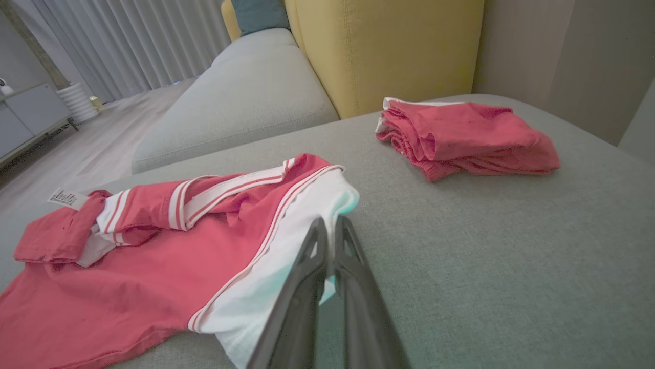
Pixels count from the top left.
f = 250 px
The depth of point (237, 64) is 115 cm.
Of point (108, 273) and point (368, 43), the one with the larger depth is point (368, 43).
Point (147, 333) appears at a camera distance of 20 cm.
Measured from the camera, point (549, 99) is 44 cm away.
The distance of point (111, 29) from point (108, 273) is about 409 cm.
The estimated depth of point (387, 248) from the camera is 23 cm.
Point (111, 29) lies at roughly 283 cm from the camera.
